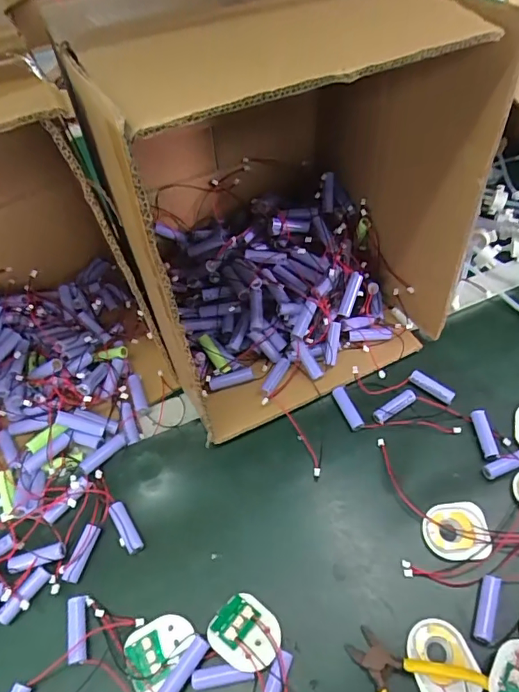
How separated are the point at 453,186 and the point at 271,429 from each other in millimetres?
305

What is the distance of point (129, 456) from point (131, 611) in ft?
0.476

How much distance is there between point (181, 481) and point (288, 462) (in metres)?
0.112

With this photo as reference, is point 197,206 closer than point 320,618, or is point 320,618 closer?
point 320,618

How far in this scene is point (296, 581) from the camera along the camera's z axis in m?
0.444

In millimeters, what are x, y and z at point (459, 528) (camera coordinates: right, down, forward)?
(186, 169, 452)

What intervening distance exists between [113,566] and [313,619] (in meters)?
0.190

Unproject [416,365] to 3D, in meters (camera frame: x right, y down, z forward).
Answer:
(0.186, 0.023, 0.571)

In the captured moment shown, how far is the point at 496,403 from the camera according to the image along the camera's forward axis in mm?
533

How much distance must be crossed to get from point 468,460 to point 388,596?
159 millimetres

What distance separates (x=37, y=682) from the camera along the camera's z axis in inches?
16.40

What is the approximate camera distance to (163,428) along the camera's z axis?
0.547 metres

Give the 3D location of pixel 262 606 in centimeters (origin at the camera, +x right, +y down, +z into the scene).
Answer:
(0.3, 22.5, 42.7)

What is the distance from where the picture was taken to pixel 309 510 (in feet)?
1.572

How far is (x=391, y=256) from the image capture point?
0.589 meters

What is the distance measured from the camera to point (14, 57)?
1.200 feet

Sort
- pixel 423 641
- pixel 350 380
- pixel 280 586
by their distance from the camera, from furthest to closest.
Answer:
pixel 350 380 → pixel 280 586 → pixel 423 641

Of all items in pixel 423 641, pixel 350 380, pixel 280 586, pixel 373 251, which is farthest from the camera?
pixel 373 251

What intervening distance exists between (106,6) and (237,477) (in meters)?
0.432

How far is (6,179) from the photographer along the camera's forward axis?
0.541 meters

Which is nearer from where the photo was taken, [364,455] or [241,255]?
[364,455]

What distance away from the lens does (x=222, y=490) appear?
0.496m

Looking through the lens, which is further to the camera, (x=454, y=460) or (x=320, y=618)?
(x=454, y=460)
